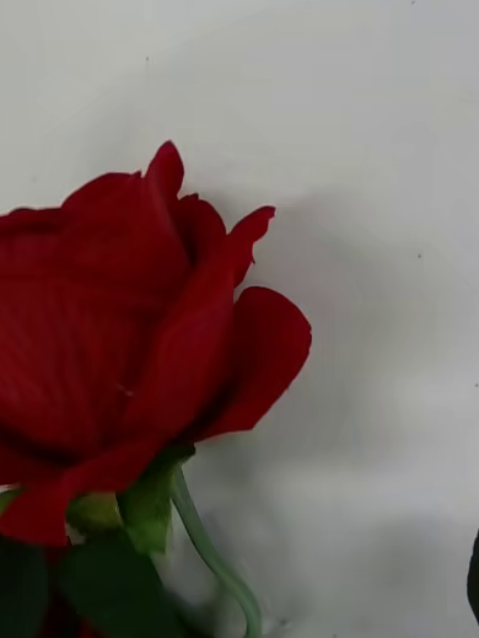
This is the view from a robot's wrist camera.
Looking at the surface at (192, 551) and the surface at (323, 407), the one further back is the surface at (192, 551).
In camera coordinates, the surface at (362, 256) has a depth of 12.9 cm.
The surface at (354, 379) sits 13.5 cm from the camera.
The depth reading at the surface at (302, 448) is 14.2 cm.
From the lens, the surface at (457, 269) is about 12.3 cm away.
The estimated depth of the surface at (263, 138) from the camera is 13.3 cm.
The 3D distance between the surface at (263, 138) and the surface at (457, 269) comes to 6.3 cm.
